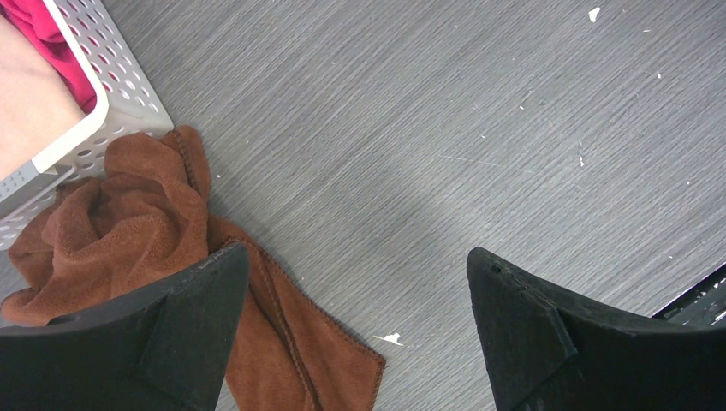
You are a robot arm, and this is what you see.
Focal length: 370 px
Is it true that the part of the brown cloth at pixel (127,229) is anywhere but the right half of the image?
yes
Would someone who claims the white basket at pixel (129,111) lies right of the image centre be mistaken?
yes
